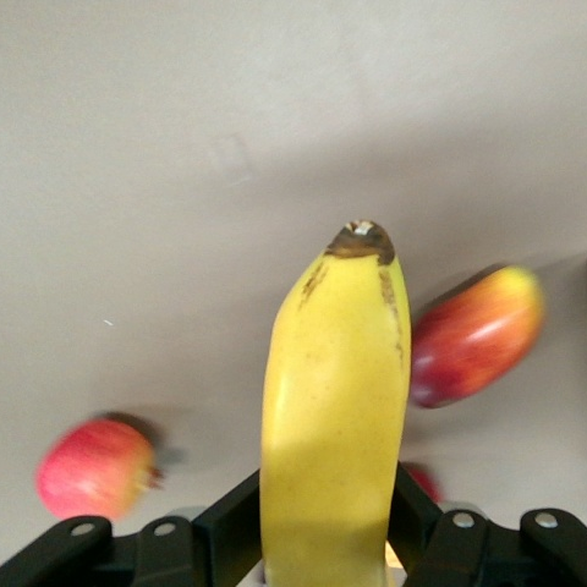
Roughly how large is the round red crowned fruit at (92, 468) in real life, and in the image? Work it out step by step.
Physical span ≈ 7.7 cm
Edges: (61, 437), (132, 508)
Span in the image = √((132 - 61)² + (508 - 437)²) = 100 px
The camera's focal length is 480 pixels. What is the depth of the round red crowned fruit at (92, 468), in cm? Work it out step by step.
Distance from the camera = focal length · physical span / span in the image = 480 · 7.7 / 100 = 37.0 cm
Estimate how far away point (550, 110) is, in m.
0.303
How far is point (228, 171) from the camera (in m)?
0.318
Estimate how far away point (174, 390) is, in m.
0.385
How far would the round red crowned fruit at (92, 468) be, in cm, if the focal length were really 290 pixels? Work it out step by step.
Distance from the camera = focal length · physical span / span in the image = 290 · 7.7 / 100 = 22.3 cm
